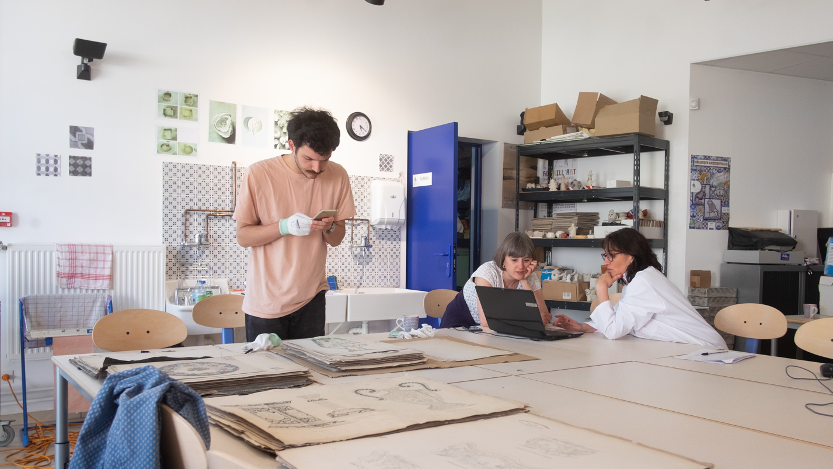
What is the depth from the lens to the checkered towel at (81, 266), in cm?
403.9
